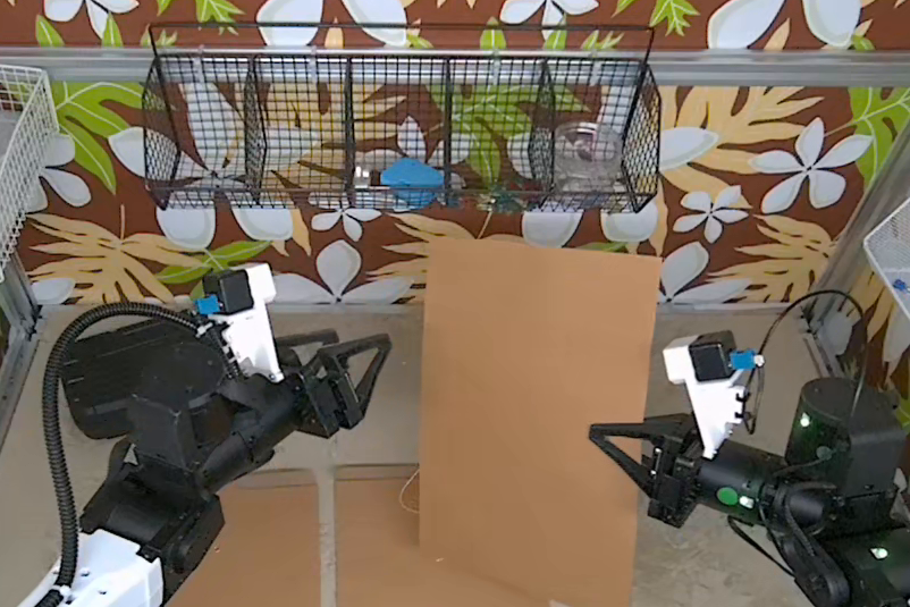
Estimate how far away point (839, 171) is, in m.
1.091
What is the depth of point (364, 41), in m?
0.945
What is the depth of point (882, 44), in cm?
95.8
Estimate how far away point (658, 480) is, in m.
0.676
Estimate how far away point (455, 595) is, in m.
0.955
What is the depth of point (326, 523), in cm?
101.1
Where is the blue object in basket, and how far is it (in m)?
(414, 184), 0.954 m
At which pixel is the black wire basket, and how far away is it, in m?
(424, 118), 1.011 m
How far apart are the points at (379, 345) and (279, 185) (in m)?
0.497
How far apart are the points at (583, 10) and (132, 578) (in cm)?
76.5
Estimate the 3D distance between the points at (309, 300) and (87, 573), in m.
0.768
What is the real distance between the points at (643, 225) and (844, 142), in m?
0.260
